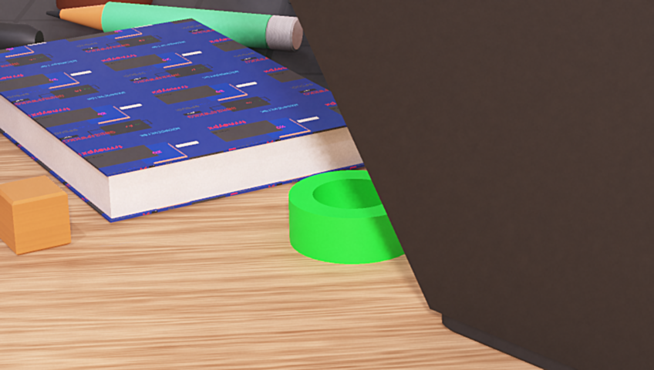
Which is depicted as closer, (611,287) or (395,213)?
(611,287)

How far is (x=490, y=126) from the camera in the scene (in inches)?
19.55

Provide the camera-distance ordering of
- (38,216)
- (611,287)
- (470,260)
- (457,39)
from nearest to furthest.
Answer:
(457,39), (611,287), (470,260), (38,216)

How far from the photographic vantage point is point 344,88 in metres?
0.539

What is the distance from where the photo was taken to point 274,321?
618 millimetres

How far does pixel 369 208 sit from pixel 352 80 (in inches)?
5.50

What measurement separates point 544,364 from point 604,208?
106 mm

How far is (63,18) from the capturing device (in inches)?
37.76

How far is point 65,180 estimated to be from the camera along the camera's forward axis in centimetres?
74.5

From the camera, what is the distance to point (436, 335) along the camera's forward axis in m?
0.606

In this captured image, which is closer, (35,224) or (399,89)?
(399,89)

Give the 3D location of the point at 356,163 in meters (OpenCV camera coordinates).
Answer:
(0.013, -0.010, 0.758)

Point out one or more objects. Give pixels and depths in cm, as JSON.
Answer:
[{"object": "block", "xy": [34, 215], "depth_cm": 67.4}]

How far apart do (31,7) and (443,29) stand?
57.3cm

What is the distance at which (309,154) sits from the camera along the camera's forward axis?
0.744 meters

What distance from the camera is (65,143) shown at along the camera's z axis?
0.731m

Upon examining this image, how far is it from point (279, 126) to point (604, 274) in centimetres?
26.2

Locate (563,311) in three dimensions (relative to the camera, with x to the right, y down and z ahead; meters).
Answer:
(0.074, 0.040, 0.544)
